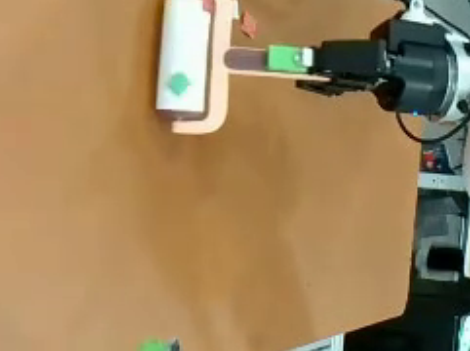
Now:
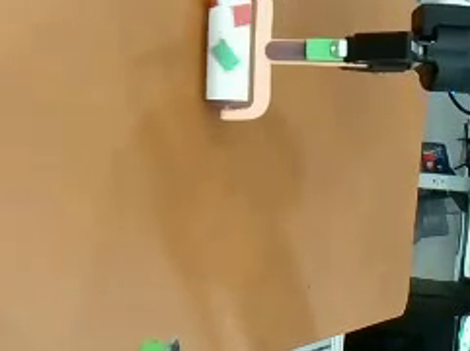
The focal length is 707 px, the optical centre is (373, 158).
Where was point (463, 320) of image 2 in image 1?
[462, 320]
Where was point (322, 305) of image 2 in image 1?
[321, 304]
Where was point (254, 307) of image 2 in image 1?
[254, 306]
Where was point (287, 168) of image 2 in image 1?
[287, 168]
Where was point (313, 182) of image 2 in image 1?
[312, 182]
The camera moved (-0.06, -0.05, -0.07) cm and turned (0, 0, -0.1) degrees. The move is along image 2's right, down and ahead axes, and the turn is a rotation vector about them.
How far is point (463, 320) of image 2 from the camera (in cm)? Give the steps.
In image 1: (462, 320)
Lens distortion: small
With the camera's turn undone = (462, 320) rotated by (0, 0, 0.1) degrees = (462, 320)
Parallax in x = 462 - 463 = -1 px, too small to triangulate
Depth by eye ≈ 143.2 cm
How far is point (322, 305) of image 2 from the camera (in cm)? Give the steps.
In image 1: (321, 304)
Lens distortion: small
With the camera's turn undone = (321, 304) rotated by (0, 0, 0.1) degrees = (321, 304)
Parallax in x = 321 - 322 = -1 px, too small to triangulate
Depth by eye ≈ 96.3 cm
